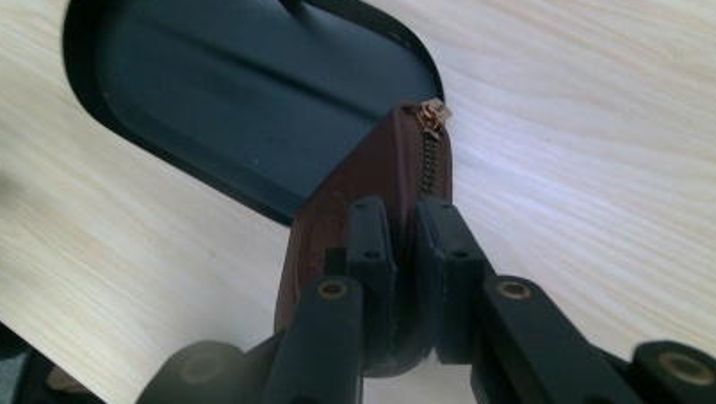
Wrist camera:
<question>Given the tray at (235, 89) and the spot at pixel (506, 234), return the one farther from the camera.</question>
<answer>the tray at (235, 89)</answer>
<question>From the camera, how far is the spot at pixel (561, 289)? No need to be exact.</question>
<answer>about 0.25 meters</answer>
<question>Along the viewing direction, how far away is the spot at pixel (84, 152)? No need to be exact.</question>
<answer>about 0.32 meters</answer>
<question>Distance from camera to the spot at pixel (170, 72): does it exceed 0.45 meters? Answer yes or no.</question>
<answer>no</answer>
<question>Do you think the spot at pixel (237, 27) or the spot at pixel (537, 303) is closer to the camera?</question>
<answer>the spot at pixel (537, 303)</answer>
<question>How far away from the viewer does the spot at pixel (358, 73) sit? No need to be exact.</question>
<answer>about 0.27 meters</answer>
